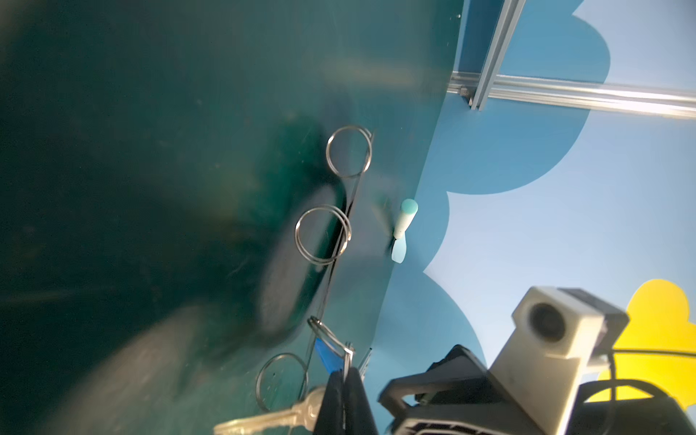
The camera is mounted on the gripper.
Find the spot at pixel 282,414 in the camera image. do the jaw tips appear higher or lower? The jaw tips are higher in the camera image.
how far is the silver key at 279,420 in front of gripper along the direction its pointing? The forward offset of the silver key at 279,420 from the gripper's fingertips along the gripper's axis is 0.3 inches.
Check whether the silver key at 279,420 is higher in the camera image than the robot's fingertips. No.
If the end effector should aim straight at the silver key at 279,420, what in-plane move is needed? The planar move that aligns the end effector with the silver key at 279,420 is 1.2 inches left and 1.5 inches down.
